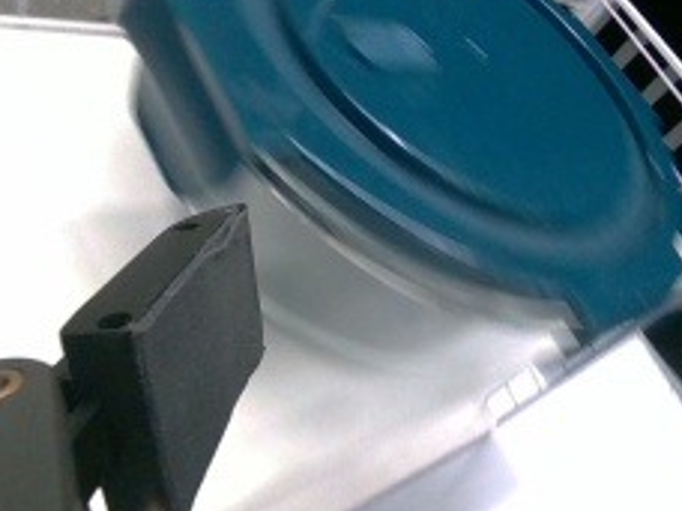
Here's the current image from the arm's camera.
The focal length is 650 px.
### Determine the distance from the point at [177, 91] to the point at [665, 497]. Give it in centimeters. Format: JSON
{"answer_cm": 51.4}

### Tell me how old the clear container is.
I can't tell the container's age from this photo.

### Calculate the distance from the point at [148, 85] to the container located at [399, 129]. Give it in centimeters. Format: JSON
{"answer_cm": 5.1}

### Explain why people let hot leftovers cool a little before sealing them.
Letting steam escape briefly reduces condensation, which can make the food soggy.

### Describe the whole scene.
A clear container with a blue lid fills much of the view, resting on a white surface and slightly blurred. A black gripper finger reaches in from the lower left. Part of a white wire rack or grid shows in the upper right corner.

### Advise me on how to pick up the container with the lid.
Grip it firmly by the sides of its body rather than by the lid, in case the lid comes loose.

